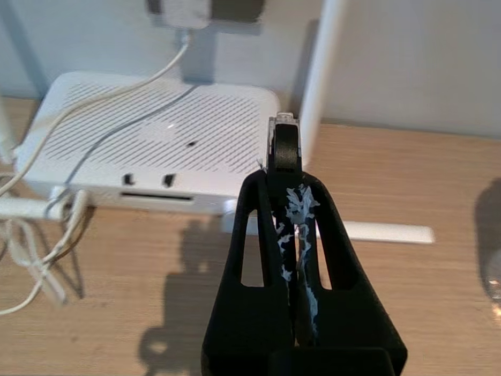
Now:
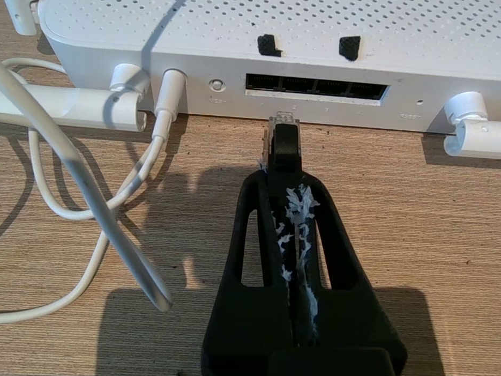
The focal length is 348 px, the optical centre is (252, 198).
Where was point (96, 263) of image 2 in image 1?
[38, 286]
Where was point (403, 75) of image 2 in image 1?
[196, 193]
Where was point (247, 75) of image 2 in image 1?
[121, 191]
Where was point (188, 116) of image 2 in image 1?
[94, 208]
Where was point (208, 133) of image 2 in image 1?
[106, 217]
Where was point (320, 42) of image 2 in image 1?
[155, 176]
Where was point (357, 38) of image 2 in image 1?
[173, 175]
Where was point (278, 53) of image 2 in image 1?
[132, 184]
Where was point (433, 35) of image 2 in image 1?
[213, 172]
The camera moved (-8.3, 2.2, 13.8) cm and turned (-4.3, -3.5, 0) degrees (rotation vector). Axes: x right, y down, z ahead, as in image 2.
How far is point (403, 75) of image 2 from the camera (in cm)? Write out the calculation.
Match in image 1: (196, 193)
Lens distortion: small
With the camera's turn undone = (196, 193) rotated by (4.3, 3.5, 0) degrees = (217, 167)
Disparity in x = 217 - 403 = -186 px
Pixels from centre = 217 - 252 = -35 px
Depth = (focal length * move right - pixels from centre * move ahead) / disparity = (348 * (-8.3) - (-35) * 13.8) / (-186) = (-2888.4 - (-483)) / (-186) = -2405.4 / (-186) = 12.9 cm
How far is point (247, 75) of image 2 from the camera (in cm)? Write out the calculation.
Match in image 1: (121, 191)
Lens distortion: small
With the camera's turn undone = (121, 191) rotated by (4.3, 3.5, 0) degrees = (144, 165)
Disparity in x = 144 - 247 = -103 px
Pixels from centre = 144 - 252 = -108 px
Depth = (focal length * move right - pixels from centre * move ahead) / disparity = (348 * (-8.3) - (-108) * 13.8) / (-103) = (-2888.4 - (-1490.4)) / (-103) = -1398 / (-103) = 13.6 cm
